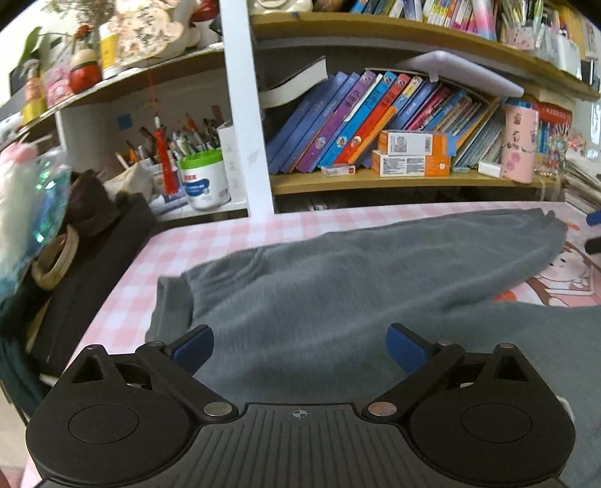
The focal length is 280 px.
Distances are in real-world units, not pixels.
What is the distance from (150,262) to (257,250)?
0.558 ft

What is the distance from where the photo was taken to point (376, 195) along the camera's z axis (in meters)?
0.496

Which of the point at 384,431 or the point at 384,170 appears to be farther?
the point at 384,170

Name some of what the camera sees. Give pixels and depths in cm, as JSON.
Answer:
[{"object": "pink checked cloth", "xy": [210, 233], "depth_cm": 41.2}]

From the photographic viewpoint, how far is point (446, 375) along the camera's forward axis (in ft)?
0.242

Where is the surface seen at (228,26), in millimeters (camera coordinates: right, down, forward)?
(-105, -333, 288)

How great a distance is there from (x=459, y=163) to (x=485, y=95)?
0.172 metres

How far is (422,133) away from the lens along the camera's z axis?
0.421 metres

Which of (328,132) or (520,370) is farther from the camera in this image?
(328,132)

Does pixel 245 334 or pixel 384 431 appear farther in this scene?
pixel 245 334

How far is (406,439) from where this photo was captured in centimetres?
4.8

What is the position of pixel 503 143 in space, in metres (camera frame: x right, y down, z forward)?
(0.433, -0.248, 0.450)

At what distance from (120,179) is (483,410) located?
636 millimetres

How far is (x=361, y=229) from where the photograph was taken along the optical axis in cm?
34.9

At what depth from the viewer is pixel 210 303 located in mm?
235

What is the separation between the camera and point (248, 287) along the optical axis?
0.804 ft

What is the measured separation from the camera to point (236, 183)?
0.496 meters

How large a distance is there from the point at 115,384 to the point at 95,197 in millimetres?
385
